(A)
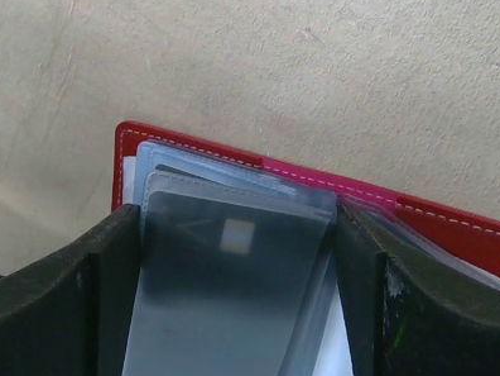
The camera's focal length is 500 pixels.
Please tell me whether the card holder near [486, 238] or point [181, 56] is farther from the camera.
point [181, 56]
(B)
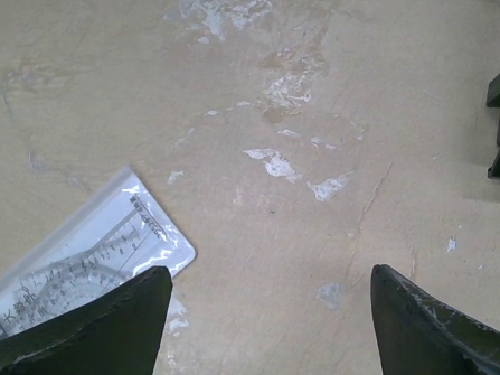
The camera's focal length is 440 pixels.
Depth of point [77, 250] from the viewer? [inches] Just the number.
12.6
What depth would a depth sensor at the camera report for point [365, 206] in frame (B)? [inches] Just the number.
11.1
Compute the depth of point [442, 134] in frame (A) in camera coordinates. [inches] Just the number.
5.3
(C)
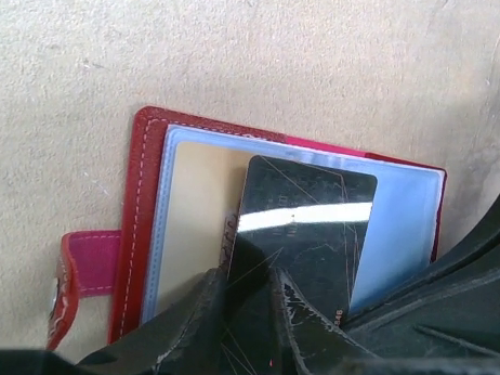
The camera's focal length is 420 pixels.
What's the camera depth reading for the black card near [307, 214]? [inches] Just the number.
6.3
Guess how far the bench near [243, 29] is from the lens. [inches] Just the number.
6.2
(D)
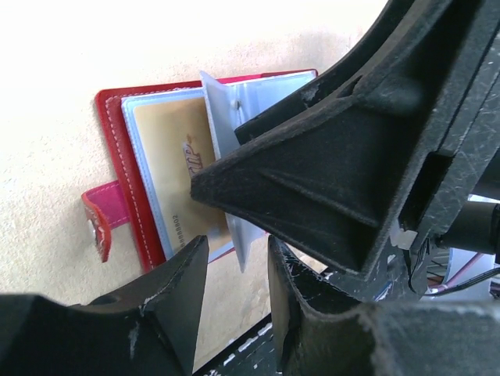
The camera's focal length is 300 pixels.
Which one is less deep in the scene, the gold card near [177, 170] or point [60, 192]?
point [60, 192]
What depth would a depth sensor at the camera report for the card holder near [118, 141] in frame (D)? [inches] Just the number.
5.7
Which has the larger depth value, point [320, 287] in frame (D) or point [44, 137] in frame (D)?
point [44, 137] in frame (D)
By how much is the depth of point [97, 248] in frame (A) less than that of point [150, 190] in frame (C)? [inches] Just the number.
1.4
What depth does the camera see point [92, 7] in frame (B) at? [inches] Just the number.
13.3
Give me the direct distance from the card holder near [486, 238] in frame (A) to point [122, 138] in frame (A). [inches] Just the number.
5.0
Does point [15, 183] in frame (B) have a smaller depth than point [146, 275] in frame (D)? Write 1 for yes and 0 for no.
0
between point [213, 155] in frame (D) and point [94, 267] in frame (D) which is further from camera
point [213, 155] in frame (D)
